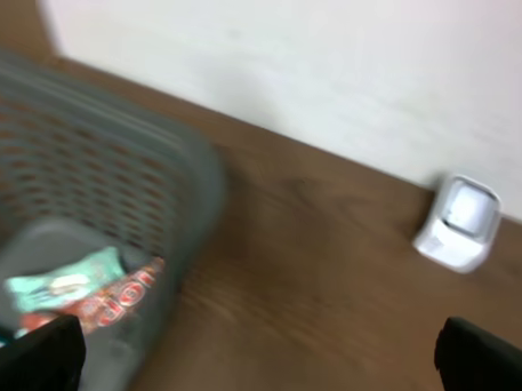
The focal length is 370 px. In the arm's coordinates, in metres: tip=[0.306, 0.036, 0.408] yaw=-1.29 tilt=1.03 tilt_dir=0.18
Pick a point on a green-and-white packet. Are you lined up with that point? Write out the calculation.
Green-and-white packet: pixel (61, 285)
Where the gripper would land, going straight down: below the image
Gap right in the image ≈ -0.179 m
Gap up in the image ≈ 0.134 m
Image right, in the arm's axes = (cos(yaw), sin(yaw)) = (cos(-1.29), sin(-1.29)) = (0.277, -0.961)
Image up, in the arm's axes = (-sin(yaw), cos(yaw)) = (0.961, 0.277)
Move = gap right * image right + gap up * image up = -0.179 * (0.277, -0.961) + 0.134 * (0.961, 0.277) = (0.079, 0.209) m
New position = tip + move = (0.306, 0.036) + (0.079, 0.209) = (0.385, 0.245) m
Distance to move = sqrt(0.079^2 + 0.209^2) = 0.223 m
Lined up (within 0.02 m)? 0.223 >= 0.02, so no
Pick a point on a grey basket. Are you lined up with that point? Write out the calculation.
Grey basket: pixel (194, 172)
Where the gripper would land, going straight down: below the image
Gap right in the image ≈ -0.026 m
Gap up in the image ≈ 0.165 m
Image right, in the arm's axes = (cos(yaw), sin(yaw)) = (cos(-1.29), sin(-1.29)) = (0.277, -0.961)
Image up, in the arm's axes = (-sin(yaw), cos(yaw)) = (0.961, 0.277)
Move = gap right * image right + gap up * image up = -0.026 * (0.277, -0.961) + 0.165 * (0.961, 0.277) = (0.151, 0.071) m
New position = tip + move = (0.306, 0.036) + (0.151, 0.071) = (0.457, 0.107) m
Distance to move = sqrt(0.151^2 + 0.071^2) = 0.167 m
Lined up (within 0.02 m)? 0.167 >= 0.02, so no
